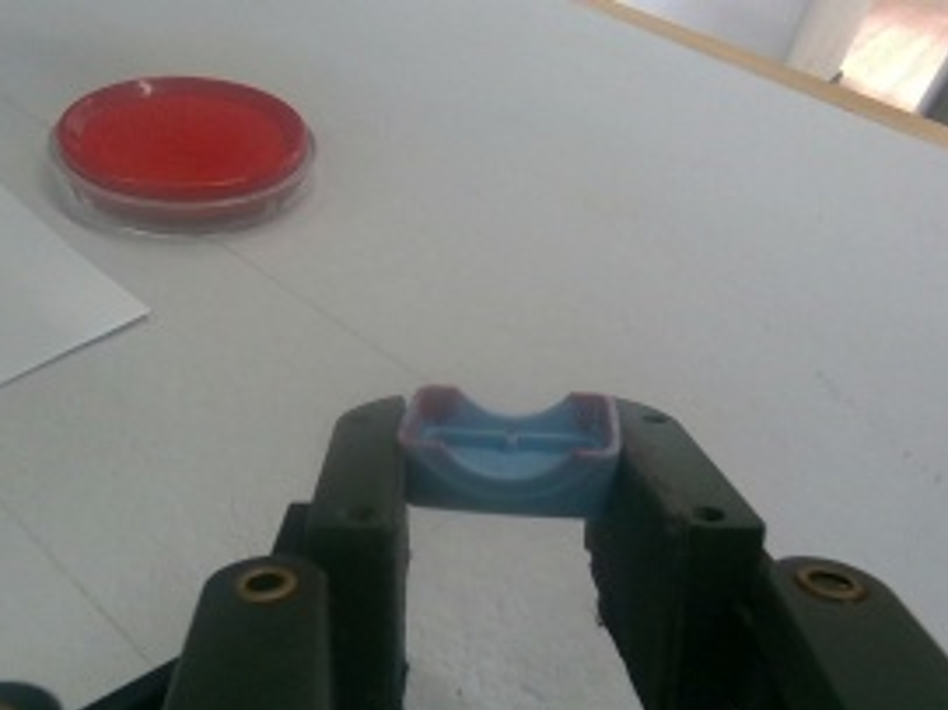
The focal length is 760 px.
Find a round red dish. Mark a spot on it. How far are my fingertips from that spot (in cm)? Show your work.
Where the fingertips would meet: at (492, 463), depth ~ 11.2 cm
Round red dish: at (180, 148), depth ~ 23.2 cm
Ahead = object depth - fingertip depth = 23.2 - 11.2 = 12.0 cm
Right of the fingertips ~ -8.6 cm
Down from the fingertips ~ -8.9 cm
Total distance = sqrt(ahead**2 + right**2 + down**2) = sqrt(12.0**2 + (-8.6)**2 + (-8.9)**2) = 17.2 cm
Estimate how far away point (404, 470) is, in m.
0.078
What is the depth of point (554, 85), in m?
0.336
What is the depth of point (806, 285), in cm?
24.8
